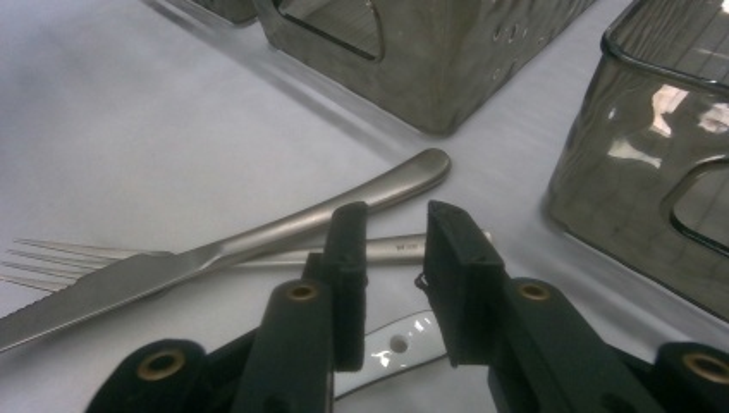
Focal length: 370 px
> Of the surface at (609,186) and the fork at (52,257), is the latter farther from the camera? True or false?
true
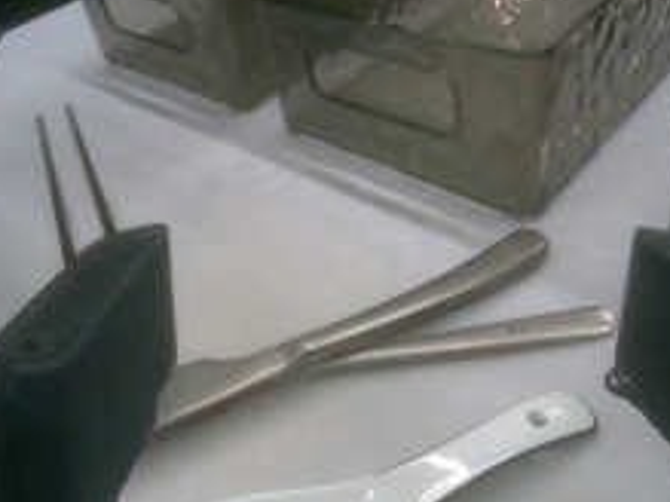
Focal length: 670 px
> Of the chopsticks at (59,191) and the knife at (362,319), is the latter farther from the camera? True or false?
false
